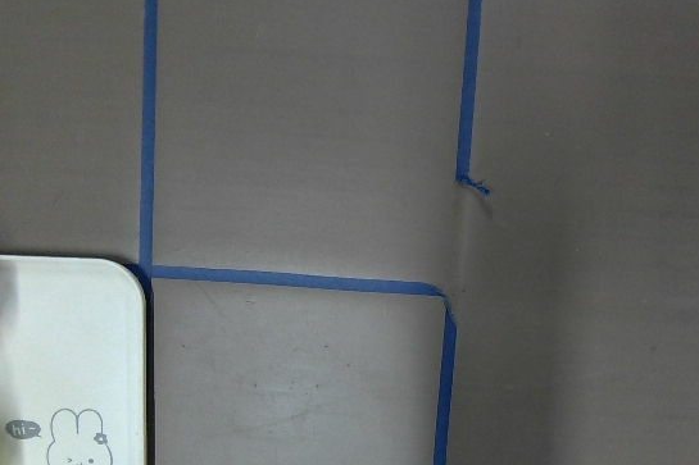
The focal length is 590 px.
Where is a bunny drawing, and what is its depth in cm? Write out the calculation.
Position in the image: (78, 454)
Edge pixels: (49, 444), (108, 447)
Span in the image = sqrt((108 - 49)**2 + (447 - 444)**2) = 59 px
Actual span ~ 4.8 cm
Depth = focal length * actual span / span in the image = 590 * 4.8 / 59 = 48.0 cm
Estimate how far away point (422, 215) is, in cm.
45.6
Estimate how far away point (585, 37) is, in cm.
44.1
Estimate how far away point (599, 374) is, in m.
0.468
